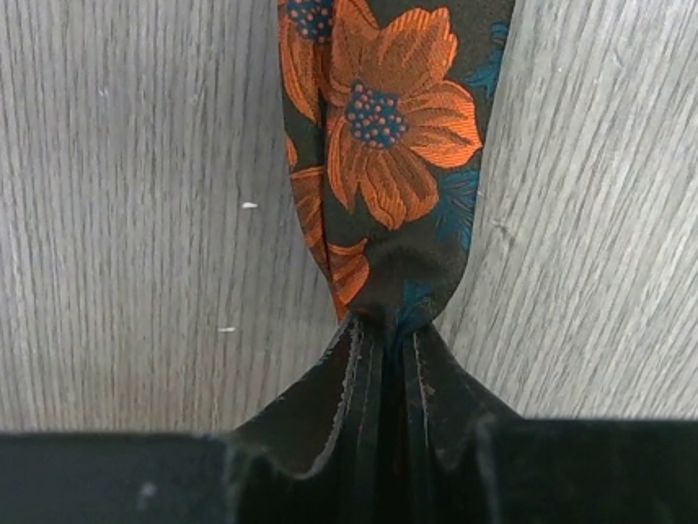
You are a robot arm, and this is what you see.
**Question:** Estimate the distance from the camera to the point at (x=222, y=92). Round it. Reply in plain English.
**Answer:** About 13 centimeters from the camera.

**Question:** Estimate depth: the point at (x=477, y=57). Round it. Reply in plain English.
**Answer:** 11 centimeters or so.

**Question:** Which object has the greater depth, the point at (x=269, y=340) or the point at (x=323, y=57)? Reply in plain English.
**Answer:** I think the point at (x=269, y=340).

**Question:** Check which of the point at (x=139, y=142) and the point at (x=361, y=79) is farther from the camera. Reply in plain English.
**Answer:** That's the point at (x=139, y=142).

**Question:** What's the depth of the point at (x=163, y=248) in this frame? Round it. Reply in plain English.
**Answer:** Somewhere near 15 centimeters.

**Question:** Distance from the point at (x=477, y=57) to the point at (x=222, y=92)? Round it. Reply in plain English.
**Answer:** approx 5 centimeters

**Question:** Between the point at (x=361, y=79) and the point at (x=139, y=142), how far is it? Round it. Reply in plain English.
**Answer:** Close to 5 centimeters.

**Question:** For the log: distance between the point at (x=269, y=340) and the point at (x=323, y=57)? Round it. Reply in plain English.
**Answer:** About 7 centimeters apart.

